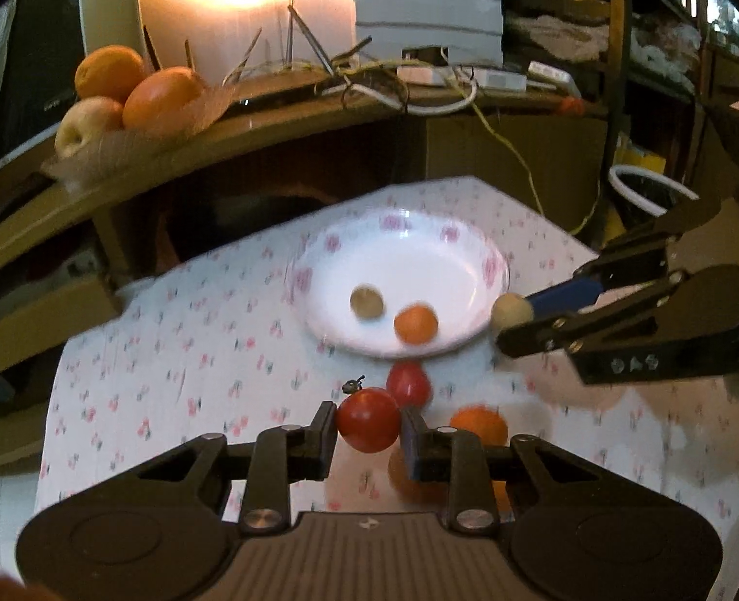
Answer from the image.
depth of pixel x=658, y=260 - 150 mm
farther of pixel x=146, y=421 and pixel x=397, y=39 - pixel x=397, y=39
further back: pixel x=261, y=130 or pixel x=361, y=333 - pixel x=261, y=130
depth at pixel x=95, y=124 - 240 mm
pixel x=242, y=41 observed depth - 554 mm
